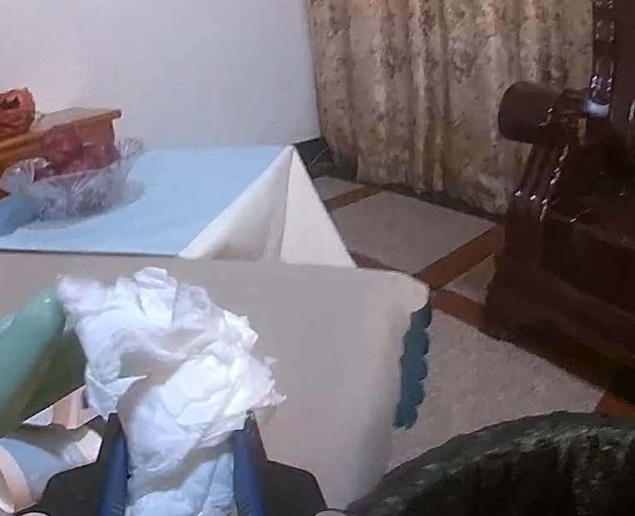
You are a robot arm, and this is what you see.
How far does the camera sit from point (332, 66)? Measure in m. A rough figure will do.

Maybe 2.50 meters.

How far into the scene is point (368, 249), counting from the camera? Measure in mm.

I'd say 1838 millimeters.

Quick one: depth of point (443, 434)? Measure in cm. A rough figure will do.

Depth: 101 centimeters.

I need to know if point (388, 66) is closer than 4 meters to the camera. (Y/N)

Y

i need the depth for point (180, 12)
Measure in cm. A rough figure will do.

It's roughly 204 centimeters from the lens.

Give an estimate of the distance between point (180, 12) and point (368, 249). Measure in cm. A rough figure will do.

Just about 130 centimeters.

